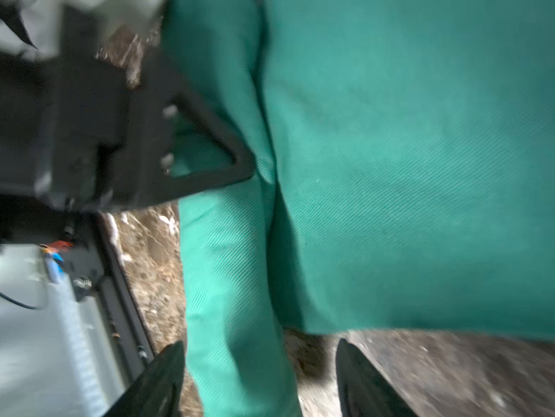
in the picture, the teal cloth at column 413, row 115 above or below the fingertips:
above
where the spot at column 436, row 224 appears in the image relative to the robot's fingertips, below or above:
above
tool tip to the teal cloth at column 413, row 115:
12.0 centimetres
